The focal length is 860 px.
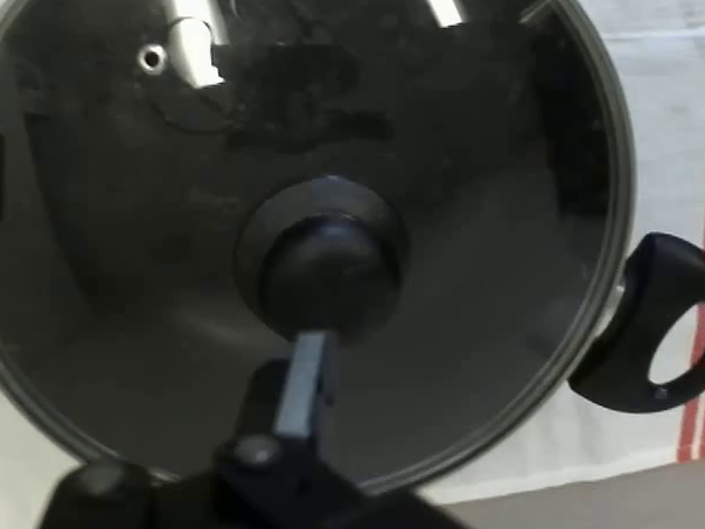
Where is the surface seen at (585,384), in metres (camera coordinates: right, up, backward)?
(0.094, -0.048, -0.338)

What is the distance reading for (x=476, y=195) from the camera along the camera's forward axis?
29.7 centimetres

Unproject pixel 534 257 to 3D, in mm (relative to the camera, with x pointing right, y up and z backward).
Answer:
(66, 3, -309)

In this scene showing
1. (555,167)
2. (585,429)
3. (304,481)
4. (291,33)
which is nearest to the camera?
(304,481)

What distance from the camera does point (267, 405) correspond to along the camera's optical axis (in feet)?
0.434

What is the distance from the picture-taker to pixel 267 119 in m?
0.280

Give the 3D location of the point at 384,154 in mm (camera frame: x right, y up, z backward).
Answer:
(11, 37, -286)

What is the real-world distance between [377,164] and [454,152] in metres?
0.027

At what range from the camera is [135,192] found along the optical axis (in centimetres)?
28.8

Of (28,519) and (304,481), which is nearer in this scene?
(304,481)

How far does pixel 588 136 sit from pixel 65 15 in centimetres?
17.7

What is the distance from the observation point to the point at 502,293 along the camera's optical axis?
0.312 m

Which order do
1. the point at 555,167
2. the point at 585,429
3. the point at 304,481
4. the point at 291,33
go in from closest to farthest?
the point at 304,481 → the point at 291,33 → the point at 555,167 → the point at 585,429

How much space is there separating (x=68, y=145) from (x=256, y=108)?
0.062 meters

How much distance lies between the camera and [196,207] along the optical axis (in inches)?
11.41

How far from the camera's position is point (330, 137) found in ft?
0.927

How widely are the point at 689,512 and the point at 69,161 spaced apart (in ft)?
1.324

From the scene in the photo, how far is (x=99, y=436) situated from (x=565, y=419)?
0.247 meters

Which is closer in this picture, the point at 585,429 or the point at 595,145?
the point at 595,145

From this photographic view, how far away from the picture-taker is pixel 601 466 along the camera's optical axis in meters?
0.476

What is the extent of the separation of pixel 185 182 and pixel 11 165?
0.184ft

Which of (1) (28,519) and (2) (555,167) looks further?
(1) (28,519)

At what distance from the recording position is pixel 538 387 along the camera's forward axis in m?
0.325
